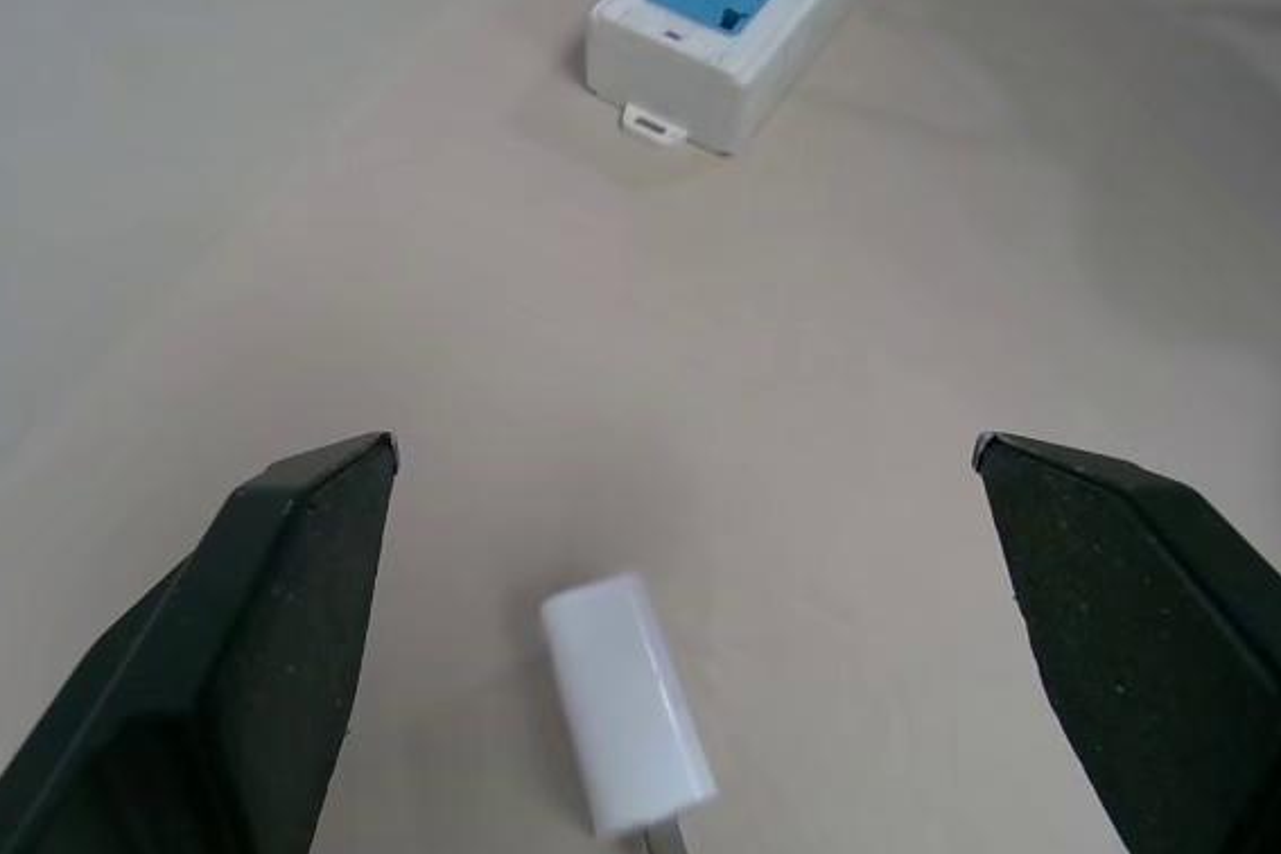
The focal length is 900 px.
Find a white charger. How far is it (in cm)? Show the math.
Location: (629, 708)
Edge pixels: (579, 763), (696, 731)
Size in pixels = sqrt((696 - 579)**2 + (763 - 731)**2) = 121 px
Physical size ~ 2.4 cm
Distance from the camera = focal length * physical size / size in pixels = 900 * 2.4 / 121 = 17.9 cm
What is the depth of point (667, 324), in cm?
26.3
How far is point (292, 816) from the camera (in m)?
0.071
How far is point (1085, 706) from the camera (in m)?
0.082
